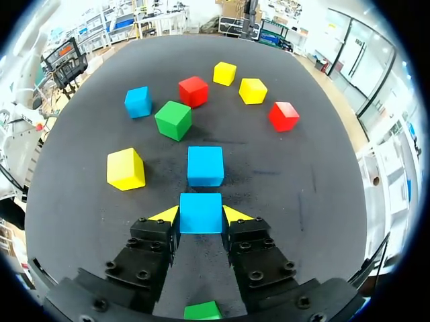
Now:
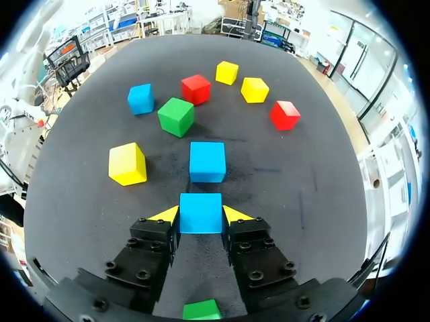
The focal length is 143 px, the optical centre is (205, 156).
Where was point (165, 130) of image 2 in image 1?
[163, 134]
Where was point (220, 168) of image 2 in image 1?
[218, 172]
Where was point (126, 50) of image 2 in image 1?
[123, 51]
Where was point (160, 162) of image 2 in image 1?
[159, 166]
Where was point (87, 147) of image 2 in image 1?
[85, 151]
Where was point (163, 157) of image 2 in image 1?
[161, 161]
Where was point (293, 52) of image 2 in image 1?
[291, 51]
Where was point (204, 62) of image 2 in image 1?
[201, 62]
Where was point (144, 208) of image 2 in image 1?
[143, 212]
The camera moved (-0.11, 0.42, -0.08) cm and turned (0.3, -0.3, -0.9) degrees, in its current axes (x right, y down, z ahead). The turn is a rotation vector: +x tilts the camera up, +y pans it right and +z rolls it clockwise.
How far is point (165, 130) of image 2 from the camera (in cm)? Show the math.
Same point in image 1: (163, 134)
Lens distortion: small
Without the rotation = (163, 134) rotated by (-0.3, 0.3, 0.9) degrees = (164, 134)
Disparity in y = 134 - 130 = 4 px, too small to triangulate
Depth by eye ≈ 16.7 cm
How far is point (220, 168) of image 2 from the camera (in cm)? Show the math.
Same point in image 1: (218, 172)
Lens distortion: small
Without the rotation = (218, 172) rotated by (-0.3, 0.3, 0.9) degrees = (219, 173)
Disparity in y = 173 - 168 = 5 px, too small to triangulate
Depth by eye ≈ 11.8 cm
